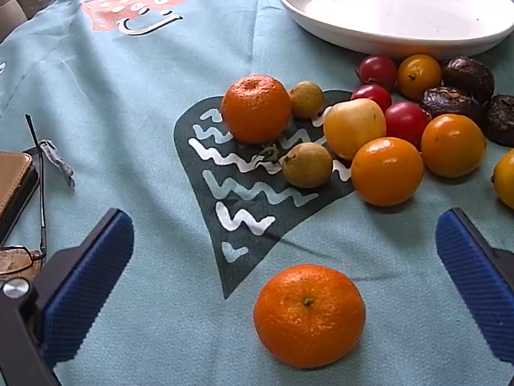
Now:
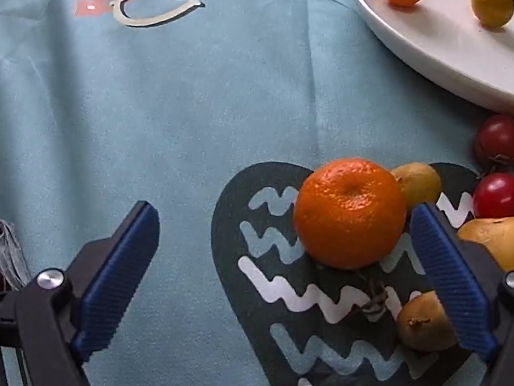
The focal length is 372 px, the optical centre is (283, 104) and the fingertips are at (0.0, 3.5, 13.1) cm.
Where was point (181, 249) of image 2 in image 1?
[155, 136]
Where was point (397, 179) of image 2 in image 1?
[290, 92]
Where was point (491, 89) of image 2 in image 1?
[368, 35]
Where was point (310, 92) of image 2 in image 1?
[248, 60]
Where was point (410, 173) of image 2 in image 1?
[299, 87]
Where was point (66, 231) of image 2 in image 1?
[88, 139]
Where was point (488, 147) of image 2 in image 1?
[363, 74]
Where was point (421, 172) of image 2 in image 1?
[306, 86]
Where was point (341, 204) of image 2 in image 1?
[244, 93]
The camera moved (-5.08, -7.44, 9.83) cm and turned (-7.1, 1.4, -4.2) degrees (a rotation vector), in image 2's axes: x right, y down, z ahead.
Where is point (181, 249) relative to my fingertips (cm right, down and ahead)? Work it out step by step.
Same point in image 1: (155, 136)
Lens distortion: large, but it mostly cancels out here
Without the rotation = (155, 136) rotated by (7.1, -1.4, 4.2) degrees = (145, 80)
Disparity in y = 80 − 249 = -169 px
Pixels from centre = 80 − 104 = -24 px
Depth = (focal length × move down − pixels from centre × move ahead) / disparity = (372 × (-7.44) − (-24) × 9.83) / (-169) = (-2767.68 − (-235.92)) / (-169) = -2531.76 / (-169) = 15.0 cm
Right of the camera ≈ -4.5 cm
Down from the camera ≈ 6.4 cm
Offset = (right, down, depth) − fingertips = (-4.5, 6.4, 15.0) − (0.0, 3.5, 13.1) = (-4.5, 2.9, 1.9) cm
Would the fingertips close on that exact spot? no
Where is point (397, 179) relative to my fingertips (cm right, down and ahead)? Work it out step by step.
Same point in image 1: (290, 92)
Lens distortion: small
Without the rotation = (290, 92) rotated by (7.1, -1.4, 4.2) degrees = (284, 46)
Disparity in y = 46 − 179 = -133 px
Pixels from centre = 46 − 104 = -58 px
Depth = (focal length × move down − pixels from centre × move ahead) / disparity = (372 × (-7.44) − (-58) × 9.83) / (-133) = (-2767.68 − (-570.14)) / (-133) = -2197.54 / (-133) = 16.5 cm
Right of the camera ≈ 5.3 cm
Down from the camera ≈ 3.5 cm
Offset = (right, down, depth) − fingertips = (5.3, 3.5, 16.5) − (0.0, 3.5, 13.1) = (5.3, 0.0, 3.4) cm
Would the fingertips close on that exact spot? no
